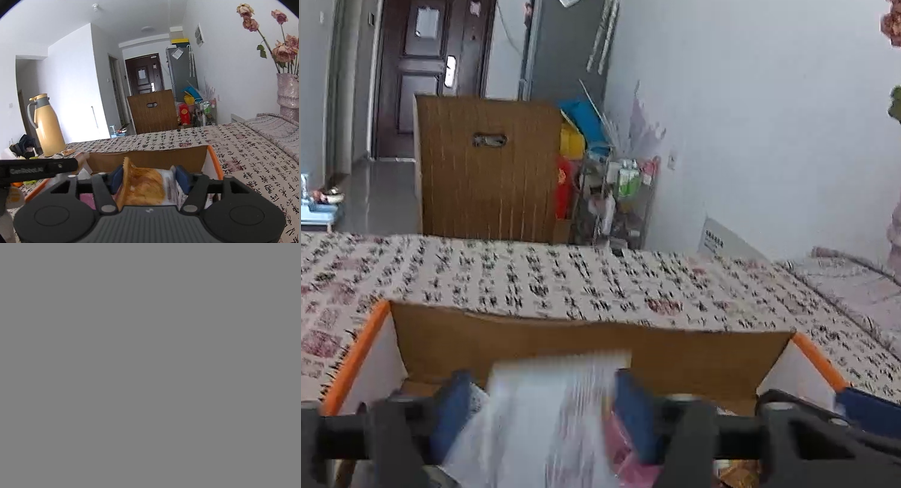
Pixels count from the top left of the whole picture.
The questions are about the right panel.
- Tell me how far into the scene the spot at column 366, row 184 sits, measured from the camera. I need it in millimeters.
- 3281 mm
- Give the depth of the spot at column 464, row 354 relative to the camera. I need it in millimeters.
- 308 mm
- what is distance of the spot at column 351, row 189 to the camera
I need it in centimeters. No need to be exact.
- 313 cm
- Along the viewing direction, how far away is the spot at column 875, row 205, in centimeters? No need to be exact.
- 91 cm
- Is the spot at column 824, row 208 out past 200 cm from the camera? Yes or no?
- no
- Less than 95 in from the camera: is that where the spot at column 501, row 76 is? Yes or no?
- no
